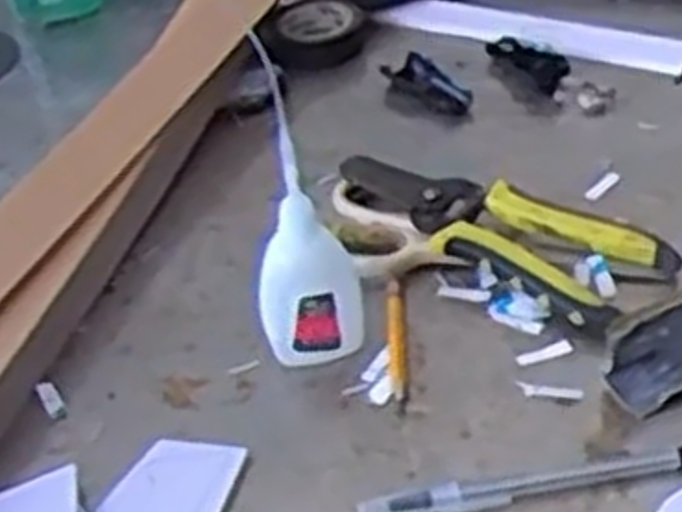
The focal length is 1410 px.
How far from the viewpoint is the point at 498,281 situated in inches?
25.93

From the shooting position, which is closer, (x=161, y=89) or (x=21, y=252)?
(x=21, y=252)

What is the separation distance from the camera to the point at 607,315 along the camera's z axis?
0.631 m

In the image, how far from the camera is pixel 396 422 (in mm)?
601

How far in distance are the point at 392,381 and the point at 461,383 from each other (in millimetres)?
30

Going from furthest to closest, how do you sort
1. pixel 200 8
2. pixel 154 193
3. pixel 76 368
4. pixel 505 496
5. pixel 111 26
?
pixel 111 26, pixel 200 8, pixel 154 193, pixel 76 368, pixel 505 496

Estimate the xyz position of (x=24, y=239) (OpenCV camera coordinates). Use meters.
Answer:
(-0.149, -0.008, 0.668)

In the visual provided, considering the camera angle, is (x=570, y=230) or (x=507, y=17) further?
(x=507, y=17)

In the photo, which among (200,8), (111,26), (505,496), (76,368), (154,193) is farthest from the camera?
(111,26)

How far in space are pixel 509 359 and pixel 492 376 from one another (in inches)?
0.52

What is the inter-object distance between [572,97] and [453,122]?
0.068 m

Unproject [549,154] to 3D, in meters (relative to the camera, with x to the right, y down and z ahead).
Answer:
(0.112, -0.054, 0.757)

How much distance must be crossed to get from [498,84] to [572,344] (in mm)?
235

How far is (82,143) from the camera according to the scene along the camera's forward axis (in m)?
0.727

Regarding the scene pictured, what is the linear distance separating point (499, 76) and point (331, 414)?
0.290 meters

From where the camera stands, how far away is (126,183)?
71.2 centimetres

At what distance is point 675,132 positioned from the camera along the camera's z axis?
2.499 ft

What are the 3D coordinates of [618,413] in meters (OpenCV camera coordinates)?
(0.115, 0.065, 0.586)

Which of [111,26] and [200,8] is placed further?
[111,26]

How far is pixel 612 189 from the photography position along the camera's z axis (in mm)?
720

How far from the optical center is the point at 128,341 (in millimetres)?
667

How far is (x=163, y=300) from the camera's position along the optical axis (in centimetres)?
68.4

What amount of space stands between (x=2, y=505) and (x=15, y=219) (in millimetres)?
158
